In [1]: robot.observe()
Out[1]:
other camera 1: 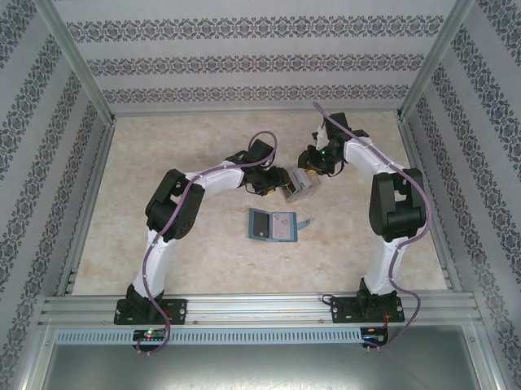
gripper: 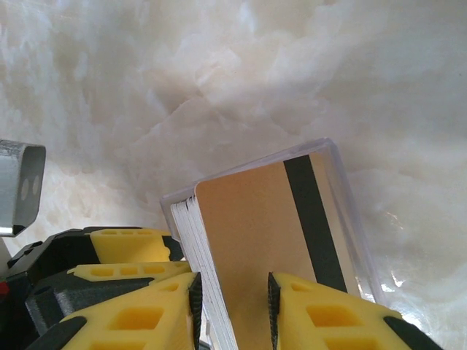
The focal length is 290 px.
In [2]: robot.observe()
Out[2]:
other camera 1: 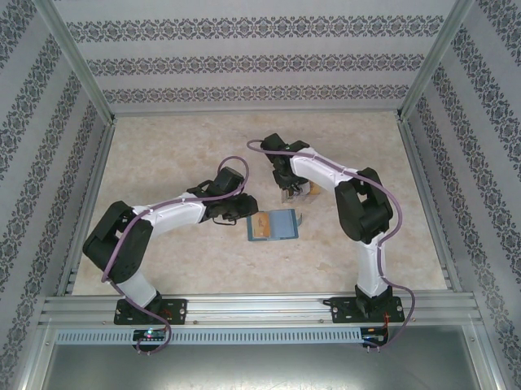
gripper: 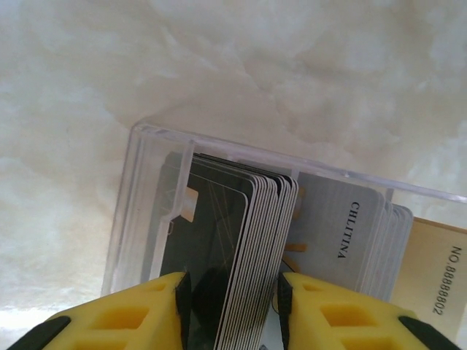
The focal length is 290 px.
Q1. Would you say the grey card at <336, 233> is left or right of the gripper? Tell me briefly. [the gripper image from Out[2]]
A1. Confirmed: right.

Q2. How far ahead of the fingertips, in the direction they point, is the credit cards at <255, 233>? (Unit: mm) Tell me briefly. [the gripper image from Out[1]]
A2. Estimated 14 millimetres.

